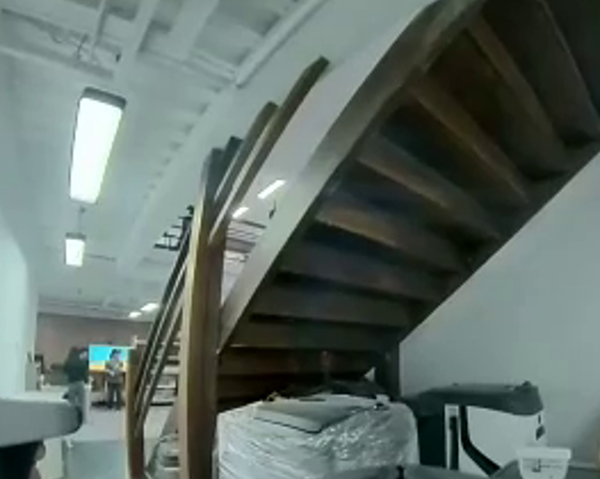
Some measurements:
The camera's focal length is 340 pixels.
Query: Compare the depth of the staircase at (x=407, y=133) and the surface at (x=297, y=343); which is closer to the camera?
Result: The staircase at (x=407, y=133).
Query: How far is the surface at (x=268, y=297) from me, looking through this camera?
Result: ~1.60 m.
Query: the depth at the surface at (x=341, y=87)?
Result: ~1.31 m.
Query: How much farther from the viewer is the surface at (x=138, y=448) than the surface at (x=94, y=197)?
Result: ~0.64 m.
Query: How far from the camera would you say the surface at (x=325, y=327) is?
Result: ~2.02 m.
